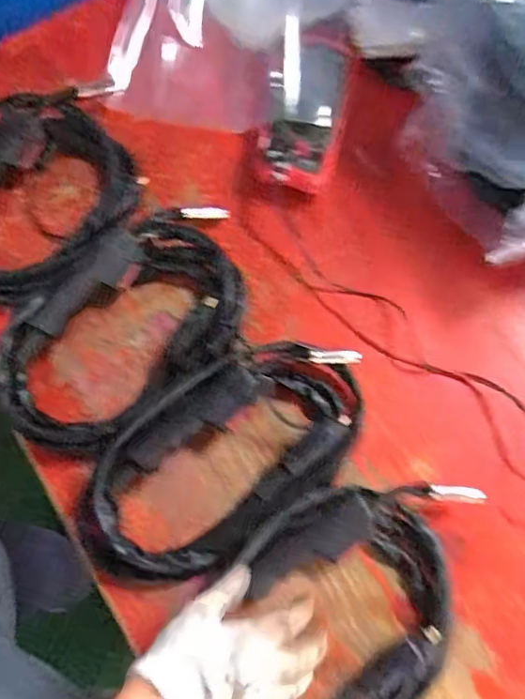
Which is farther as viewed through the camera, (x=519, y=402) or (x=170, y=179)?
(x=170, y=179)

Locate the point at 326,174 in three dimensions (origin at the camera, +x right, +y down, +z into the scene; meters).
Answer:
(0.081, -0.220, 0.757)

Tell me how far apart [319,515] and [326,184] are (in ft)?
1.336

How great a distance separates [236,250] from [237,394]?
0.654 ft

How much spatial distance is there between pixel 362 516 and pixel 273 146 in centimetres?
45.4

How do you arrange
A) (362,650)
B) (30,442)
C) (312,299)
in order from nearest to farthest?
1. (362,650)
2. (30,442)
3. (312,299)

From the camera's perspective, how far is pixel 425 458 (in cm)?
64.7

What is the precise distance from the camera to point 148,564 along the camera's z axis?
22.86 inches

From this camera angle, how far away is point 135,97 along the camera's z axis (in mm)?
933

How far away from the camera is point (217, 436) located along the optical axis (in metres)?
0.643

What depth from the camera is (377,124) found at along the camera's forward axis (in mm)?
773

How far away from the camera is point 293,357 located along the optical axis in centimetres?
65.8

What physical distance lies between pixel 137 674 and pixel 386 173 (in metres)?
0.627

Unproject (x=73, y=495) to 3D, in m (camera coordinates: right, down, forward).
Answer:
(-0.209, 0.163, 0.641)

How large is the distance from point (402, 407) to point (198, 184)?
387 millimetres

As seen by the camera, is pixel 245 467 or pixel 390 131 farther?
pixel 390 131

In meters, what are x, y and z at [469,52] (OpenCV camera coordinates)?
(0.227, -0.324, 0.662)

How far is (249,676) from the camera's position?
469 mm

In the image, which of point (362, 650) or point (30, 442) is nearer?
point (362, 650)

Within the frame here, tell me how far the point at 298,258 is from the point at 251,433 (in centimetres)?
23.0

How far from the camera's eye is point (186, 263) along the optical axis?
71.8cm

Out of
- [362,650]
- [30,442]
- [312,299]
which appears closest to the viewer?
[362,650]

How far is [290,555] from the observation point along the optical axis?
0.604 metres
